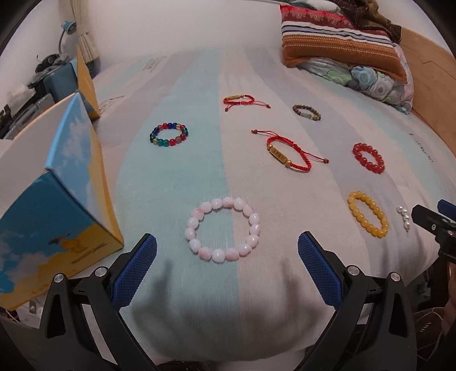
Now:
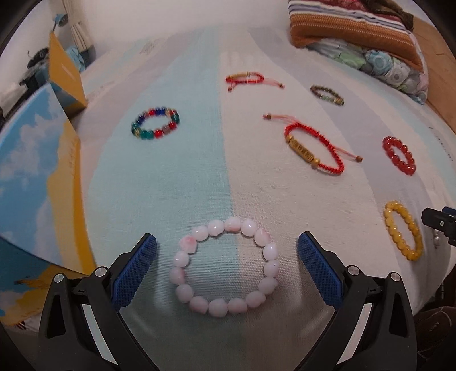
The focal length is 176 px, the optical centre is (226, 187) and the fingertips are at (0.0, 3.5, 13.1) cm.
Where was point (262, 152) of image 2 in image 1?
[249, 156]
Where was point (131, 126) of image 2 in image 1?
[149, 135]
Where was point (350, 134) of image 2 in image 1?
[323, 143]
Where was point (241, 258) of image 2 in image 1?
[234, 223]
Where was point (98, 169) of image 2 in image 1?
[123, 166]
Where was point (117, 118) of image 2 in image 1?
[135, 128]
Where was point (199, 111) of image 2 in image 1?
[203, 127]
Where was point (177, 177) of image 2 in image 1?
[188, 173]
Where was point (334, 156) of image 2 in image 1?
[304, 158]
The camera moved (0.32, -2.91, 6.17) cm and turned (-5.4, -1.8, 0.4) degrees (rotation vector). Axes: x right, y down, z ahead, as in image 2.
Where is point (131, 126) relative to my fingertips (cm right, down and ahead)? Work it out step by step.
Match in image 1: (149, 135)
Lens distortion: too large to triangulate
Depth ≈ 18.7 cm
Right of the camera ≈ -11.9 cm
Down from the camera ≈ -7.6 cm
From the fingertips = (right, down, depth) − fingertips = (-11.9, -7.6, 18.7) − (0.0, 3.5, 13.1) = (-11.9, -11.1, 5.6) cm
If I closed now, would that point be between the fingertips? no
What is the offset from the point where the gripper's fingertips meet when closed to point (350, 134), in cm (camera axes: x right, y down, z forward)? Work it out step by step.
Match in image 1: (323, 143)
Lens distortion: too large to triangulate
Depth ≈ 18.1 cm
Right of the camera ≈ 16.4 cm
Down from the camera ≈ -7.0 cm
From the fingertips = (right, down, depth) − fingertips = (16.4, -7.0, 18.1) − (0.0, 3.5, 13.1) = (16.4, -10.5, 5.0) cm
If I closed now, would that point be between the fingertips? no
